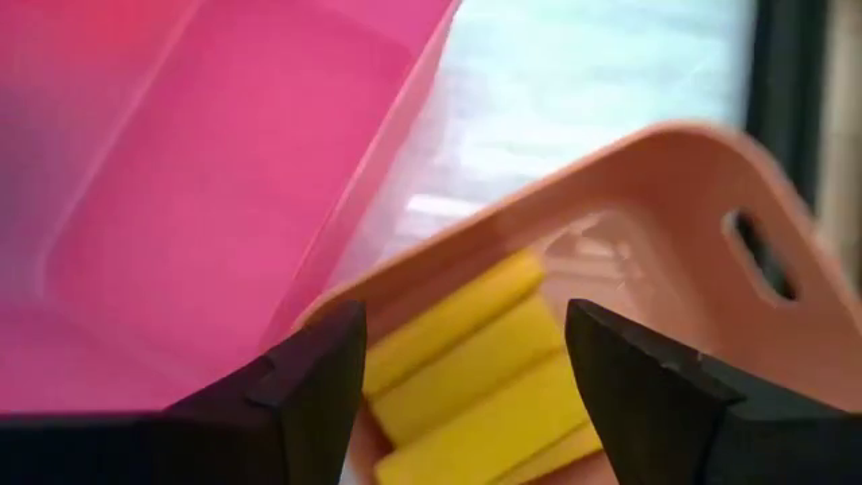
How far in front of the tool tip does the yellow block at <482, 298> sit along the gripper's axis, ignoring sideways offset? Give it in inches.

Approximately 1.8 in.

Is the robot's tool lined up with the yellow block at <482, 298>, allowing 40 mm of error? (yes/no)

Yes.

